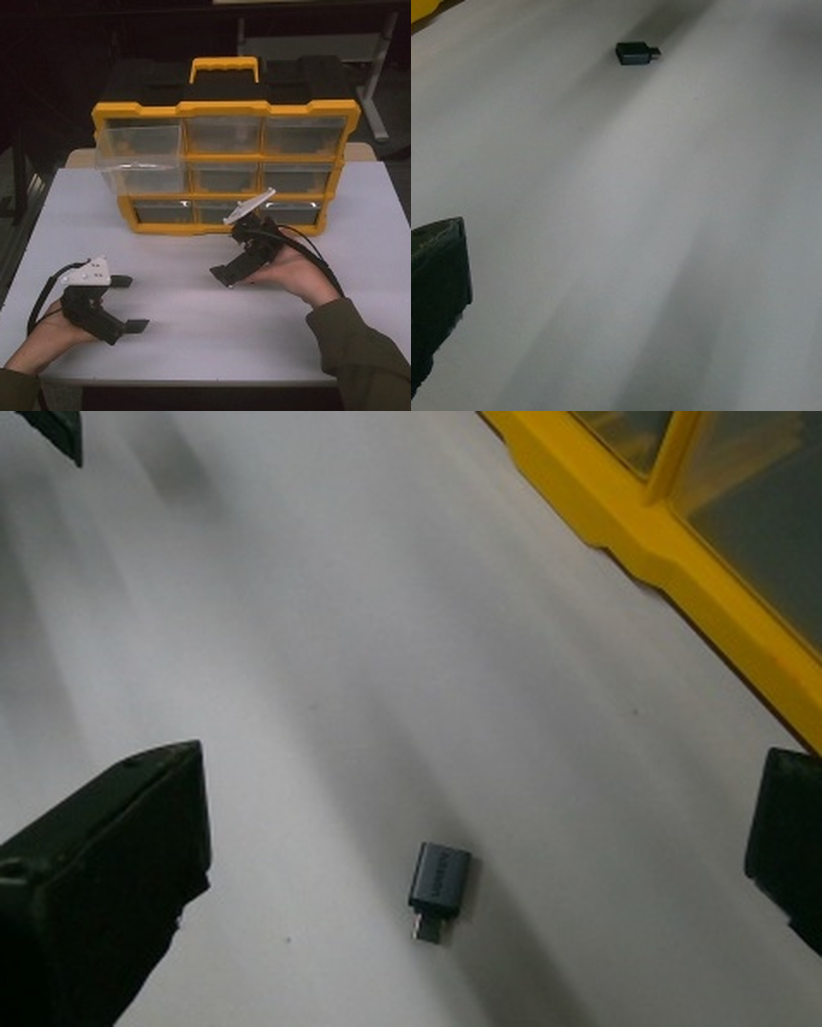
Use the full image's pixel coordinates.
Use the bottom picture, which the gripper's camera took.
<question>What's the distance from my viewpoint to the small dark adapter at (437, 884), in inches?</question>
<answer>6.2 inches or so.</answer>
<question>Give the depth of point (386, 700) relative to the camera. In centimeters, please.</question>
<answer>The depth is 19.0 centimeters.</answer>
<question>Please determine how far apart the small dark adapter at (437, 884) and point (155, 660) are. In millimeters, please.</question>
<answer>Roughly 131 millimeters in a straight line.</answer>
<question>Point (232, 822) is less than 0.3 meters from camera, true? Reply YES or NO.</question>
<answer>YES</answer>
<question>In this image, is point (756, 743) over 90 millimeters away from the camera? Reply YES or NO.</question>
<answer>YES</answer>
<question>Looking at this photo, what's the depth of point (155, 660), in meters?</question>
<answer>That's 0.206 meters.</answer>
